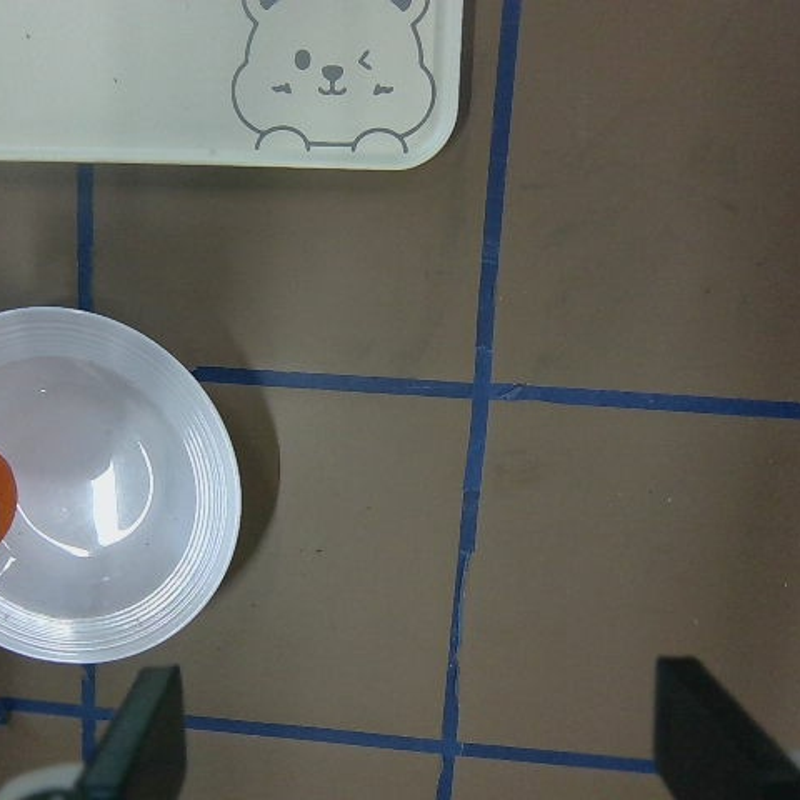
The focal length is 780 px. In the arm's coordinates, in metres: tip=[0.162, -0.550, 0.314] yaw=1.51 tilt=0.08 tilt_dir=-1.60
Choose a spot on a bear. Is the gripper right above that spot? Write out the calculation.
Bear: at (332, 74)
Spot straight below the gripper: (422, 434)
Error right in the image ≈ -0.048 m
Error up in the image ≈ 0.210 m
Image right, in the arm's axes = (cos(yaw), sin(yaw)) = (cos(1.51), sin(1.51)) = (0.061, 0.998)
Image up, in the arm's axes = (-sin(yaw), cos(yaw)) = (-0.998, 0.061)
Move = error right × image right + error up × image up = -0.048 × (0.061, 0.998) + 0.210 × (-0.998, 0.061) = (-0.213, -0.035) m
New position = tip + move = (0.162, -0.550) + (-0.213, -0.035) = (-0.051, -0.585) m
Distance to move = √((-0.213)² + (-0.035)²) = 0.216 m
Lined up (within 0.02 m)? 0.216 ≥ 0.02, so no
